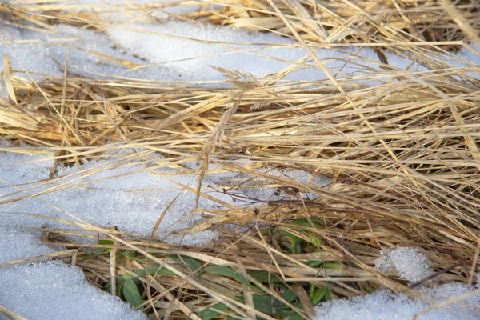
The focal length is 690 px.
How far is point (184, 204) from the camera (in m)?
0.835
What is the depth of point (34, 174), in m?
0.906
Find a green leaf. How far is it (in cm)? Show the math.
Location: (226, 273)
Edges: (207, 266), (249, 282)
Apparent size = sqrt((249 - 207)^2 + (282 - 266)^2) = 45 px
Actual size ≈ 4.8 cm
Distance from the camera = focal length * actual size / apparent size = 690 * 4.8 / 45 = 73.6 cm
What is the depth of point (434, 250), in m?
0.761
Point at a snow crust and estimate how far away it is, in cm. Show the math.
Location: (405, 263)
Edges: (378, 258), (431, 270)
Apparent size = sqrt((431 - 378)^2 + (270 - 258)^2) = 54 px
Actual size ≈ 5.9 cm
Distance from the camera = focal length * actual size / apparent size = 690 * 5.9 / 54 = 75.4 cm
